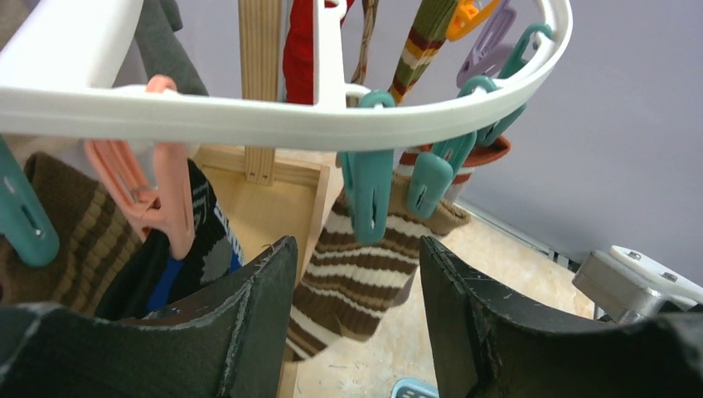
Q: State the distance between the gripper fingertips and the teal clip @ column 367, row 166. Answer in centimetres. Answer in JSON.
A: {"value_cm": 3.9}
Q: State the distance between the gripper fingertips and the orange clip @ column 157, row 207. Answer in centimetres. Answer in JSON.
A: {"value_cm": 7.6}
